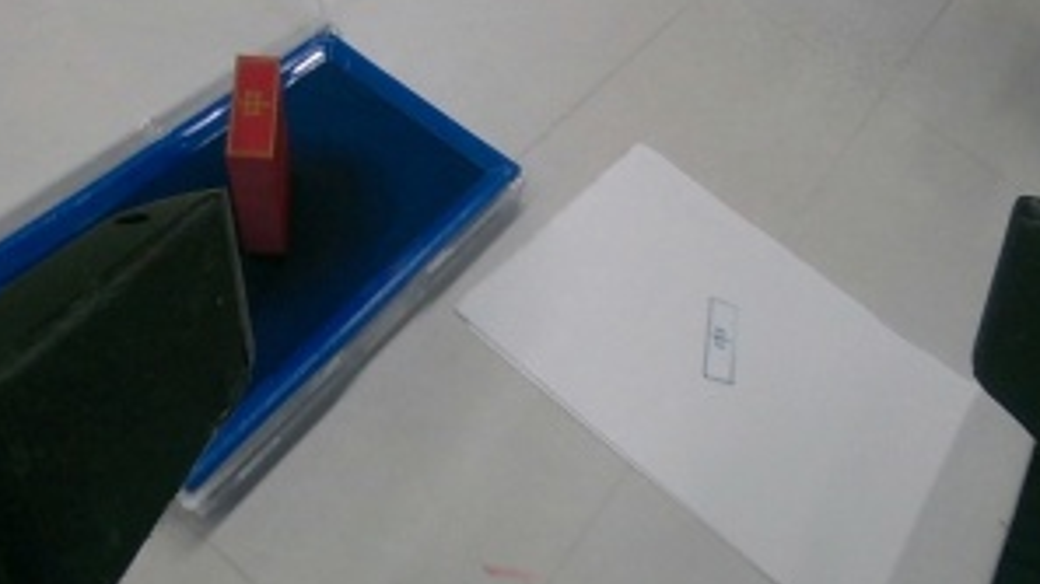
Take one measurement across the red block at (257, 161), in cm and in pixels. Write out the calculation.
Physical size ≈ 5.1 cm
Edge pixels: (257, 54), (257, 253)
Size in pixels = 253 - 54 = 199 px
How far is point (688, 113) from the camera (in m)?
0.298
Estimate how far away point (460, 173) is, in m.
0.239
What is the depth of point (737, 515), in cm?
21.8
